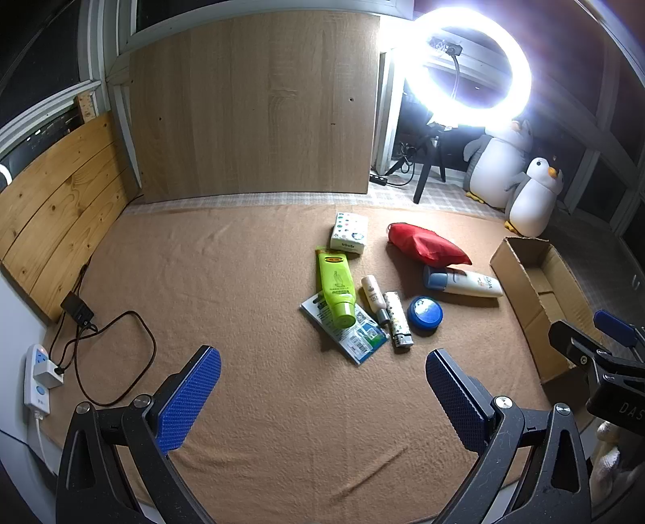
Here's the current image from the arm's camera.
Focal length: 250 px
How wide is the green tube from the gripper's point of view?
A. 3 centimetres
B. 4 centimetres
B.
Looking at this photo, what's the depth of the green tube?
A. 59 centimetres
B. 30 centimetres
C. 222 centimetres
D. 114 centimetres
B.
